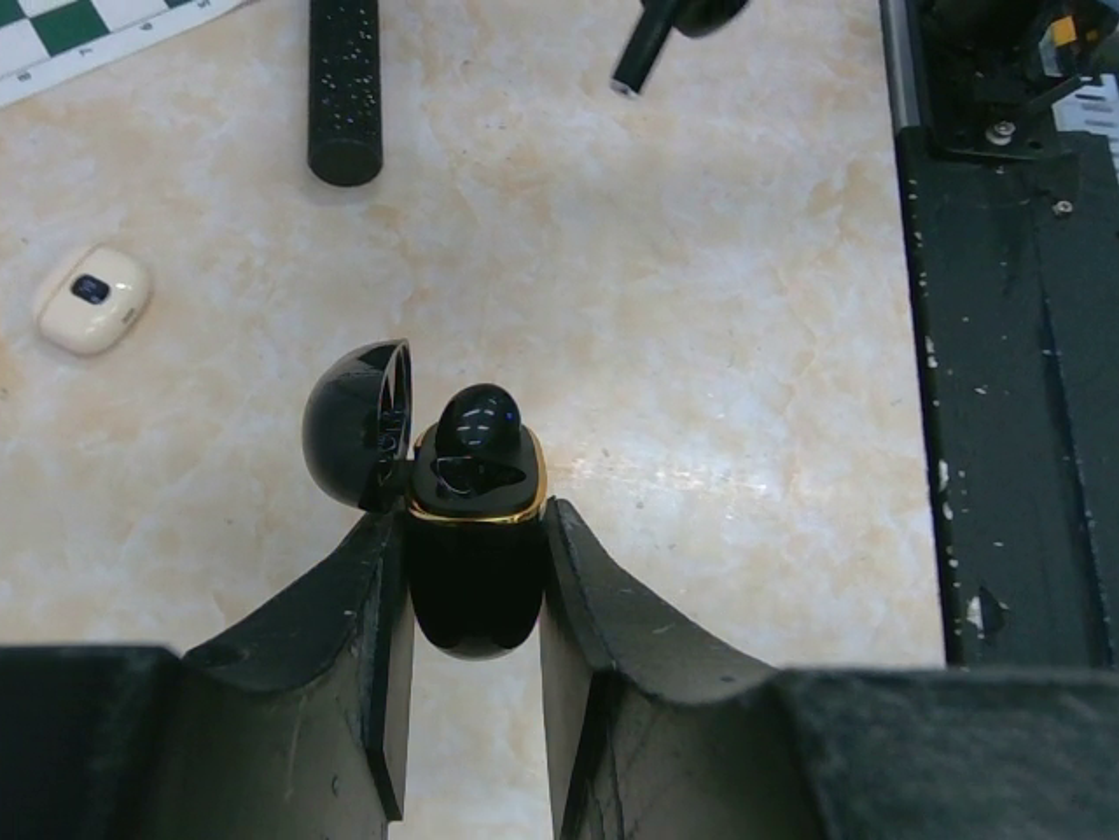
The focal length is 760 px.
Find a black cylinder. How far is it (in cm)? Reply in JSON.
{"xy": [341, 70], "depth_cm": 39.4}
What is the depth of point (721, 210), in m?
0.405
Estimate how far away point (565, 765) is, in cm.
9.4
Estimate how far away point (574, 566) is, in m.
0.105
